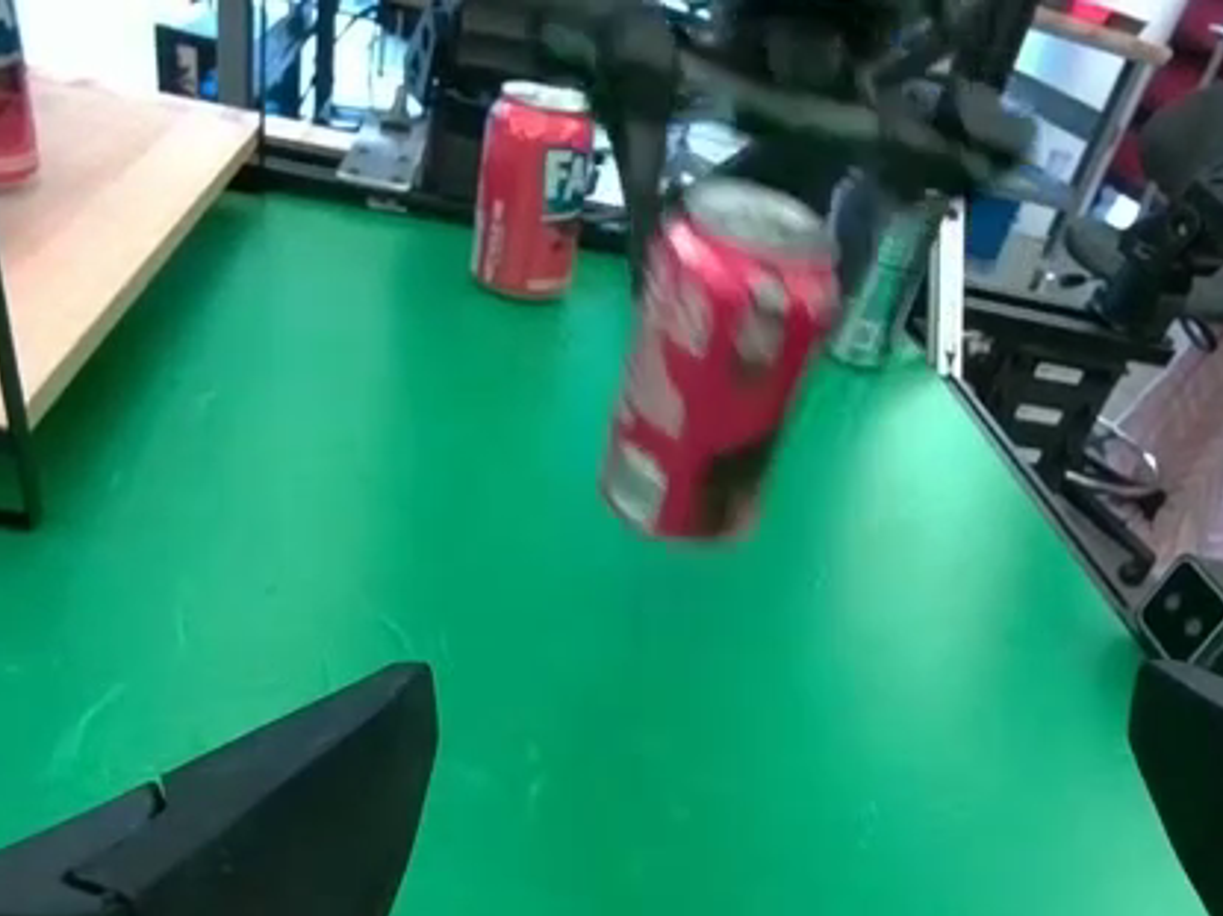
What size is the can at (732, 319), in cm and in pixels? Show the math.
Real size ≈ 13.2 cm
Edges: (685, 539), (761, 185)
Size in the image = √((761 - 685)² + (539 - 185)²) = 362 px
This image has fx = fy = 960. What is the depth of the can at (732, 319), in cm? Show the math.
Depth = focal length × real size / size in the image = 960 × 13.2 / 362 = 35.0 cm
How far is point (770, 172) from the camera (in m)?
0.348
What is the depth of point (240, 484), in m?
0.405
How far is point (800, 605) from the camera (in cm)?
43.8
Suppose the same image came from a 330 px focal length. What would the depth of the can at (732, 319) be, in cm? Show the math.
Depth = focal length × real size / size in the image = 330 × 13.2 / 362 = 12.0 cm
